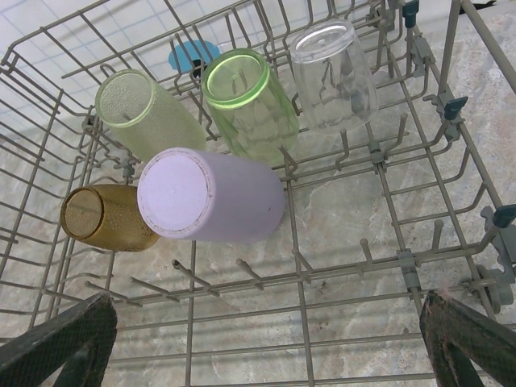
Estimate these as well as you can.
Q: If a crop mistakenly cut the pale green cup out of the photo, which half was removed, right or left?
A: left
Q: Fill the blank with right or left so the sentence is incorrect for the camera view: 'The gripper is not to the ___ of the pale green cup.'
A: right
